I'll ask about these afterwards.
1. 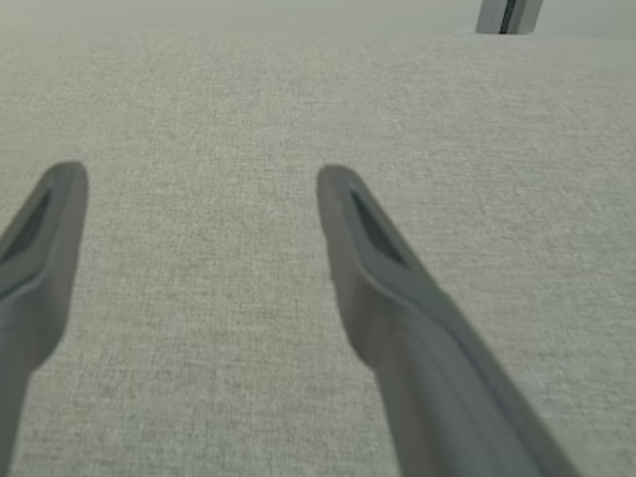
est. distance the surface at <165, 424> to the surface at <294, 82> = 21.6 cm
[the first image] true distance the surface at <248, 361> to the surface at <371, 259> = 12.9 cm
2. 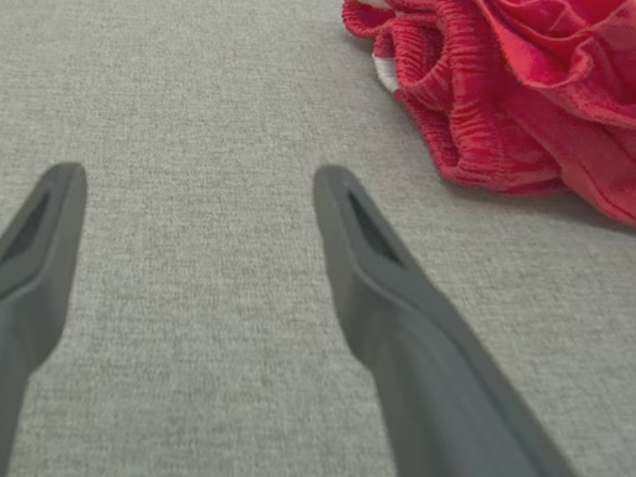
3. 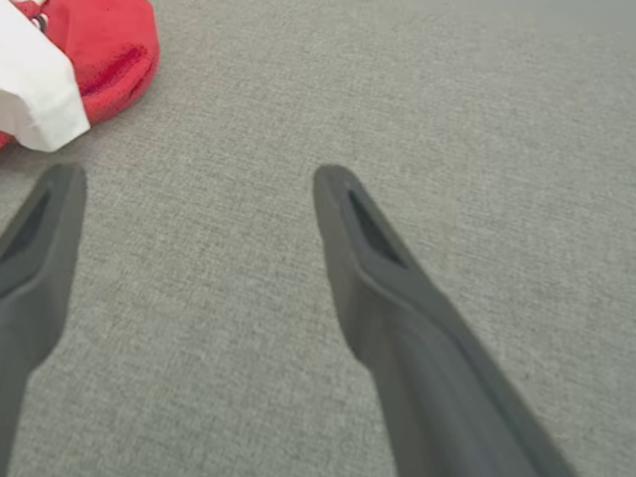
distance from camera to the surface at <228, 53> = 30.0 cm
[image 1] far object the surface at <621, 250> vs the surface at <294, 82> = The surface at <294, 82>
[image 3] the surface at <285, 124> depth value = 26.3 cm
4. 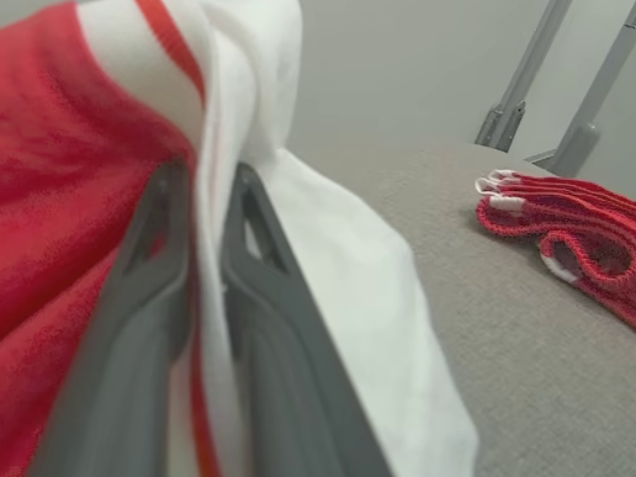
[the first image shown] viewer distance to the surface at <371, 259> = 8.5 cm
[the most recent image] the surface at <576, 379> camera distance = 32.4 cm
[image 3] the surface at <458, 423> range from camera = 7.0 cm
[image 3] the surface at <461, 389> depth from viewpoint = 7.2 cm
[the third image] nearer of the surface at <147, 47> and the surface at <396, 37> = The surface at <147, 47>
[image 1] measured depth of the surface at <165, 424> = 18.8 cm
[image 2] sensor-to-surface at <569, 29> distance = 19.9 cm
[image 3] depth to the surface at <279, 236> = 21.8 cm
